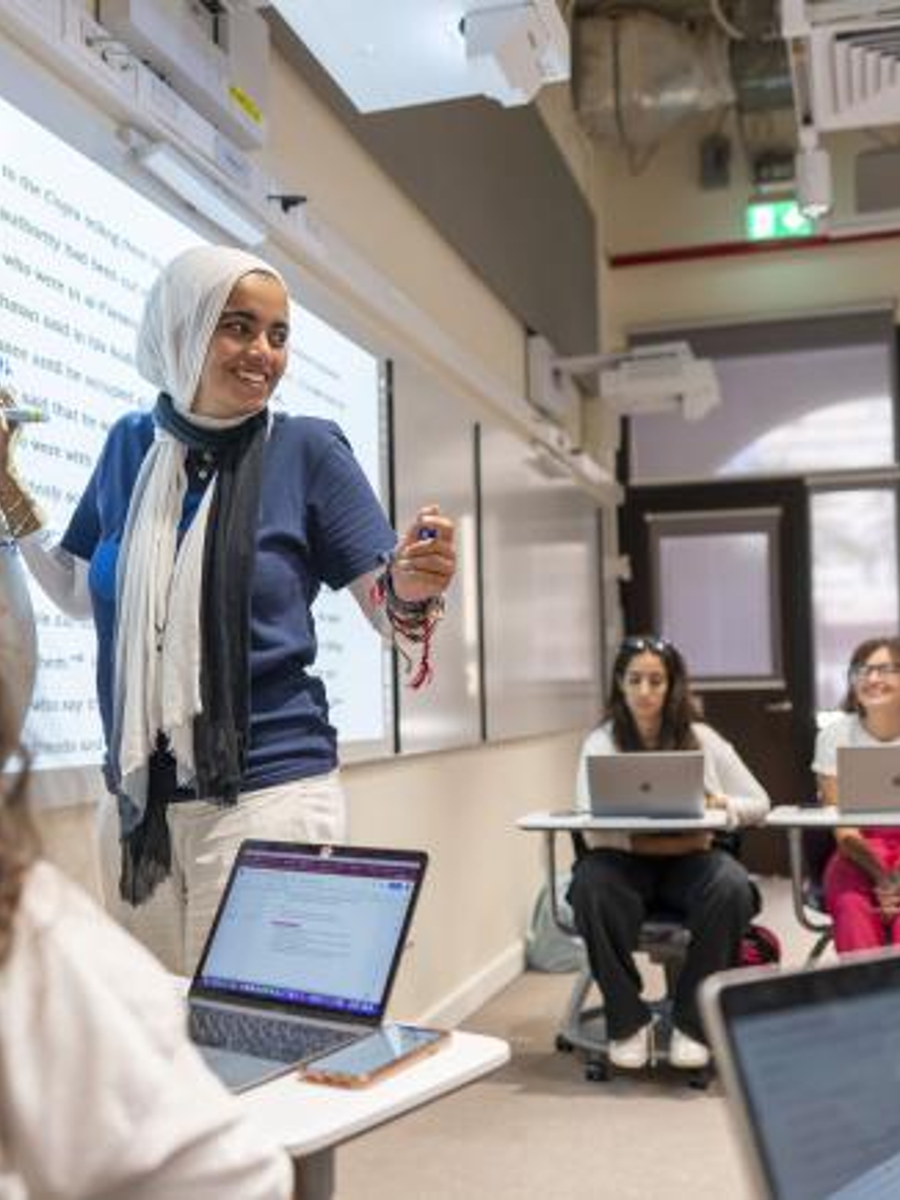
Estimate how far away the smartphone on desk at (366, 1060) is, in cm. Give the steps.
Opposite edges: (318, 1084), (435, 1028)
Actual size ≈ 11.3 cm
Apparent size = √((435 − 318)² + (1084 − 1028)²) = 130 px
Focal length ≈ 1300 px
Depth = focal length × actual size / apparent size = 1300 × 11.3 / 130 = 113.0 cm
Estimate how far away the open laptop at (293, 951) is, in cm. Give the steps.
Opposite edges: (252, 841), (252, 1088)
Actual size ≈ 24.2 cm
Apparent size = 1088 − 841 = 247 px
Depth = focal length × actual size / apparent size = 1300 × 24.2 / 247 = 127.4 cm
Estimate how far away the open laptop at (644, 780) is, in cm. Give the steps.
Opposite edges: (586, 787), (705, 784)
Actual size ≈ 31.7 cm
Apparent size = √((705 − 586)² + (787 − 784)²) = 119 px
Depth = focal length × actual size / apparent size = 1300 × 31.7 / 119 = 346.3 cm
